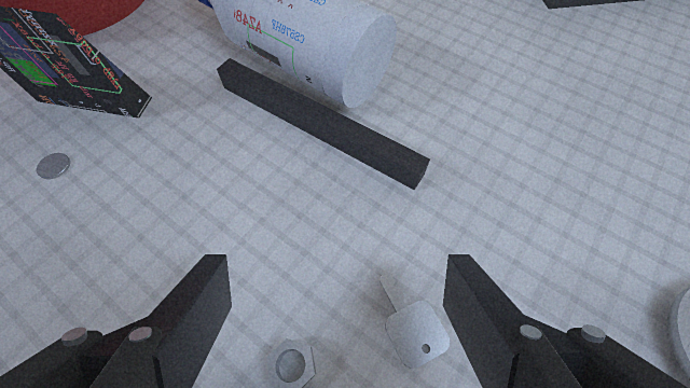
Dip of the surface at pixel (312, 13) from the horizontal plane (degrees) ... 24 deg
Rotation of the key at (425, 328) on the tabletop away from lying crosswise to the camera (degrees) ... 64 deg
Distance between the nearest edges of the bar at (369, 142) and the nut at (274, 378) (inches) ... 4.0in
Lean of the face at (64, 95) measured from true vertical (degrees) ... 0 deg
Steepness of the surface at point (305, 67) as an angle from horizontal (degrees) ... 84 deg
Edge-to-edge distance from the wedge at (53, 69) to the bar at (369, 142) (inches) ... 1.9in
